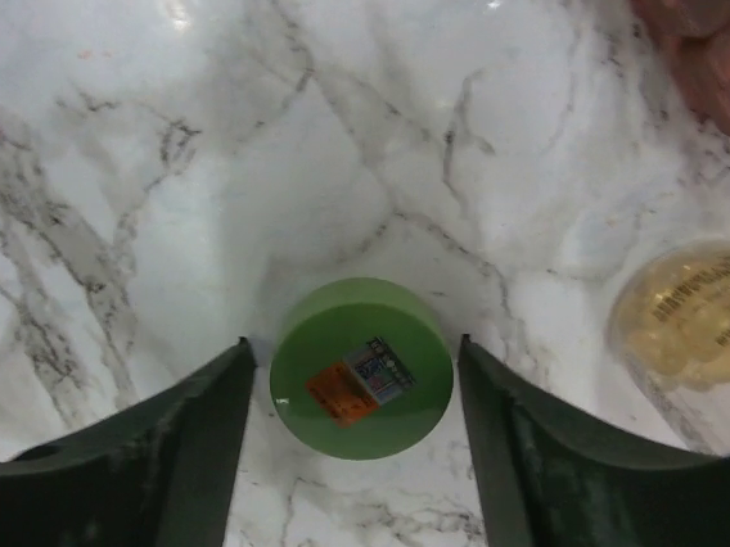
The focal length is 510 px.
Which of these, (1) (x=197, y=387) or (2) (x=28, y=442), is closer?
(1) (x=197, y=387)

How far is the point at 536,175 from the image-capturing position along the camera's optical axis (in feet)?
0.433

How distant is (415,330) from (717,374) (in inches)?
2.69

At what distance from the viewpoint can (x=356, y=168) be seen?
0.131m

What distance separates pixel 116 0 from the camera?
11.5 cm

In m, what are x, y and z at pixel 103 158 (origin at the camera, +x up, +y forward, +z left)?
(0.029, 0.129, 0.066)

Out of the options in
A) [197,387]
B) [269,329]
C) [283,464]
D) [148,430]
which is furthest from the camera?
[283,464]

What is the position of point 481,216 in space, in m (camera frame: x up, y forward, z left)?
(0.015, 0.136, -0.031)

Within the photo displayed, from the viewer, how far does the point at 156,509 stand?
83mm

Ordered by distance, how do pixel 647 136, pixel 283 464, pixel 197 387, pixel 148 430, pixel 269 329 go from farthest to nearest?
pixel 283 464, pixel 269 329, pixel 647 136, pixel 197 387, pixel 148 430

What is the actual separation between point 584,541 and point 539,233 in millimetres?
92

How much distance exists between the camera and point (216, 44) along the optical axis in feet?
0.390

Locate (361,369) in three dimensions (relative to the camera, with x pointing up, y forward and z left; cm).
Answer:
(-2.5, 13.1, 0.1)

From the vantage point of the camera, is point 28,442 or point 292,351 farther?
point 28,442

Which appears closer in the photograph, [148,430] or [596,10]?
[148,430]

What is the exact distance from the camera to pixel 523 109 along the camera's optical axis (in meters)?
0.125

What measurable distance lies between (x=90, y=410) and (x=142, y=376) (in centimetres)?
2.3

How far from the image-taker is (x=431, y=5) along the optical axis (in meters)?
0.116

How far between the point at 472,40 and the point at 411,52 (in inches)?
0.57

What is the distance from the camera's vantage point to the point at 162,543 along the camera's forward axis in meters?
0.085

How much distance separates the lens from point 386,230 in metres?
0.138

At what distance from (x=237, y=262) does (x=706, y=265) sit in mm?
126

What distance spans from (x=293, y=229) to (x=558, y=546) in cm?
9.7
